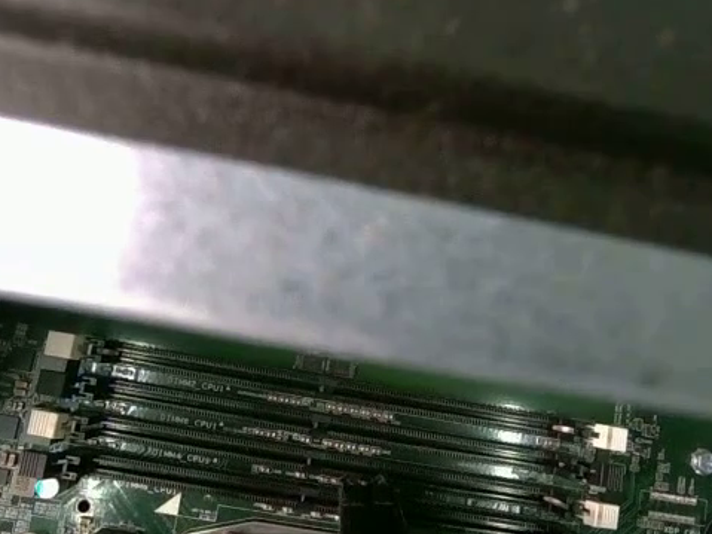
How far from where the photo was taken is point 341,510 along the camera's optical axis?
0.135 metres

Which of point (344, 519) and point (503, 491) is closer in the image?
point (344, 519)

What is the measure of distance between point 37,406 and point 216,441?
48 millimetres

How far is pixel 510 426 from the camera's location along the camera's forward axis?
17.2cm

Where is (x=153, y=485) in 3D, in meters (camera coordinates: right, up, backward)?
(-0.057, -0.062, -0.160)

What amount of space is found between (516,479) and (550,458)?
0.47 inches

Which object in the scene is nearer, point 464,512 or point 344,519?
point 344,519

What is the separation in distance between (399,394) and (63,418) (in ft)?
0.300

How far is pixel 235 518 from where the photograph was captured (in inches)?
6.35

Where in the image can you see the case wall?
(460, 281)

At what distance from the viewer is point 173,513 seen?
16.0cm

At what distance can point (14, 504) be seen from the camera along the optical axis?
0.511 feet

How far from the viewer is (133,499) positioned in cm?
15.9

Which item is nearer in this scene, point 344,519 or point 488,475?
point 344,519

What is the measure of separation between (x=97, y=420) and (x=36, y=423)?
0.016 meters

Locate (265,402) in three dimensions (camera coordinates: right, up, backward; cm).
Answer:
(-2.6, -3.9, -16.7)

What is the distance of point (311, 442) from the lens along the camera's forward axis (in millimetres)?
166

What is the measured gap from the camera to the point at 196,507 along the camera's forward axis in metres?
0.161
